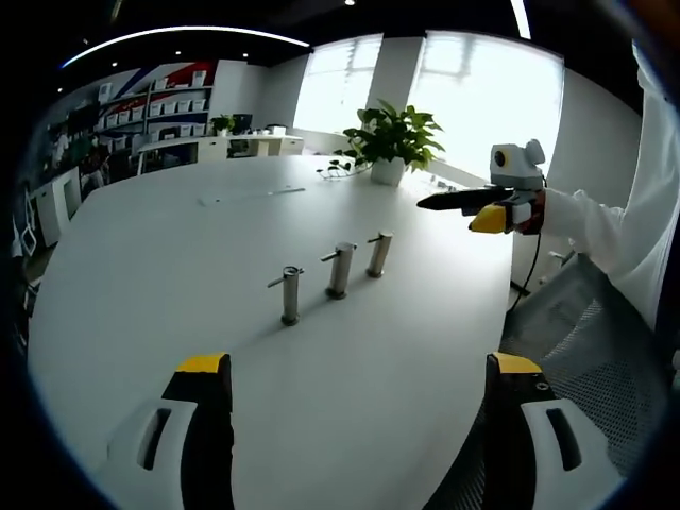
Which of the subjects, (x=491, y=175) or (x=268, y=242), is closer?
(x=491, y=175)

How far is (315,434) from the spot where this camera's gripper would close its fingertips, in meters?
0.08

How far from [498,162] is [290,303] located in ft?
1.02

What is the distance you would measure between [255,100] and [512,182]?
234.32 inches

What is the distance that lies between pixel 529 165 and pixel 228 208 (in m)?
0.53

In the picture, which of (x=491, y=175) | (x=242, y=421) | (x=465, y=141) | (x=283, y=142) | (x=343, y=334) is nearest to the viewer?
(x=242, y=421)

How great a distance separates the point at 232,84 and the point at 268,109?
46.69 inches

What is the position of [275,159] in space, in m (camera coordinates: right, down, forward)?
(-0.382, -0.485, 0.973)

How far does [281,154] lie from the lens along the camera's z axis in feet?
9.53

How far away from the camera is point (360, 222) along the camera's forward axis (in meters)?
0.48

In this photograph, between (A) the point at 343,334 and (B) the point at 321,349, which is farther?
(A) the point at 343,334

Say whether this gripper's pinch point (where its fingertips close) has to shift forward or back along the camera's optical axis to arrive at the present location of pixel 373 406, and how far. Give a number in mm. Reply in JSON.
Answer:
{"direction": "forward", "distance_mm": 43}

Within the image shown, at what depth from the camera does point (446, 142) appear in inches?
84.44

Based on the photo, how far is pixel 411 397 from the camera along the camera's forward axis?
17.0 centimetres

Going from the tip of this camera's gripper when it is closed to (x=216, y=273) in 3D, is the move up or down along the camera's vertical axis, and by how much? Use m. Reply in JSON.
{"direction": "up", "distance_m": 0.041}

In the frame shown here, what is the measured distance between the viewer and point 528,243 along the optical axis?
1.81 metres

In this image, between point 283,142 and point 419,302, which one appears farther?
point 283,142

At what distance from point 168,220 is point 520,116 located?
275.4 cm

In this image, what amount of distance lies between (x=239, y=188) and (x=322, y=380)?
0.55 meters

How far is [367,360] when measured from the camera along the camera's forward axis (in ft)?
0.65

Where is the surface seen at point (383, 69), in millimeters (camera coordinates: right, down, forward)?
(382, -2539, 2197)

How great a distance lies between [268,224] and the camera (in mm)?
385

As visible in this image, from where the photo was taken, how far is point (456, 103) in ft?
6.21

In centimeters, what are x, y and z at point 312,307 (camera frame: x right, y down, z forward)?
(-4.6, 5.3, 24.3)

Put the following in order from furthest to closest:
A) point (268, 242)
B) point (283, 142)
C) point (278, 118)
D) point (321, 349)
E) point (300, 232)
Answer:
point (278, 118), point (283, 142), point (300, 232), point (268, 242), point (321, 349)

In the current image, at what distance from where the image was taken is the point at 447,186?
129.9 centimetres

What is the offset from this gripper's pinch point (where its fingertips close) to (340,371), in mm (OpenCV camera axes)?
(-16, 40, 67)
